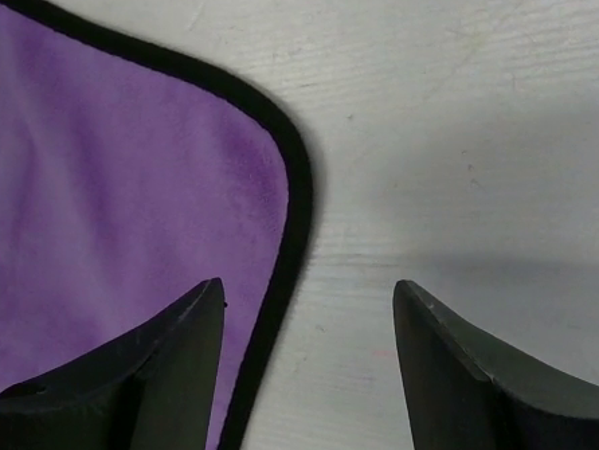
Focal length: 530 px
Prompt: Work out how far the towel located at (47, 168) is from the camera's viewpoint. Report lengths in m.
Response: 0.264 m

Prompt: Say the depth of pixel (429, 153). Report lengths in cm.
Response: 17.5 cm

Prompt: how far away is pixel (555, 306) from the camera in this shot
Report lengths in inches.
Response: 6.6 in

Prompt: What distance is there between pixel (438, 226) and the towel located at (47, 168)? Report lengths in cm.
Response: 19.4 cm

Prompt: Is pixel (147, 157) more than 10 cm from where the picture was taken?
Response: yes

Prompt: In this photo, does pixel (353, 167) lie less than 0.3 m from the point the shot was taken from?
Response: yes

